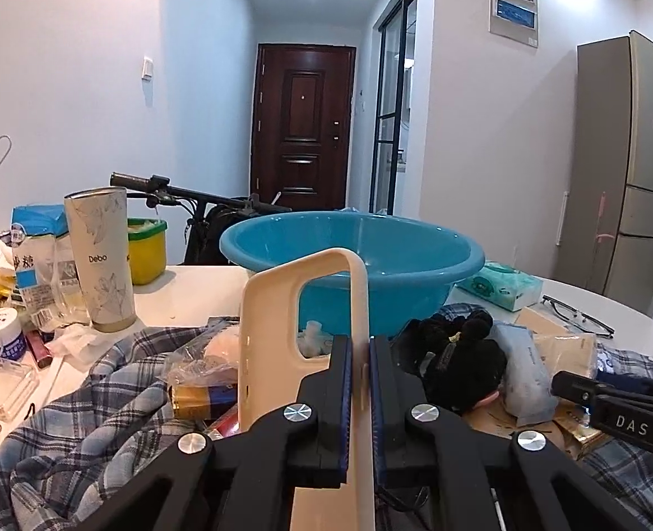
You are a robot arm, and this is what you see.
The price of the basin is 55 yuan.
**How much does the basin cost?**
The basin costs 55 yuan.

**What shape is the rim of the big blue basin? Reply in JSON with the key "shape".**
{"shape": "round"}

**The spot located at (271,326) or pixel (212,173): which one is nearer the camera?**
spot located at (271,326)

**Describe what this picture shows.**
A robot gripper holds a cream-coloured board with a handle opening over a cluttered table, with a hallway and a closed door in the background.

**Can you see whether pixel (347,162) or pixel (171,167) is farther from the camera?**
pixel (347,162)

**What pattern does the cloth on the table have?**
The cloth has a plaid pattern.

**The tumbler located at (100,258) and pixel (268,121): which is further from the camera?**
pixel (268,121)

